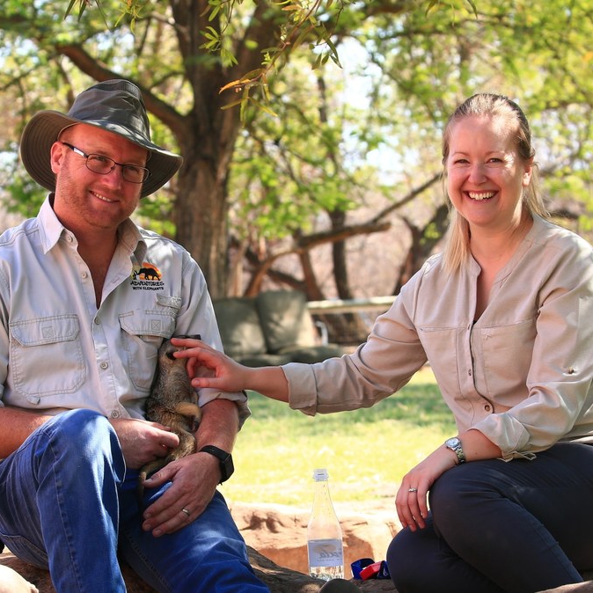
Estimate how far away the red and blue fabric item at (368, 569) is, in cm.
349.0
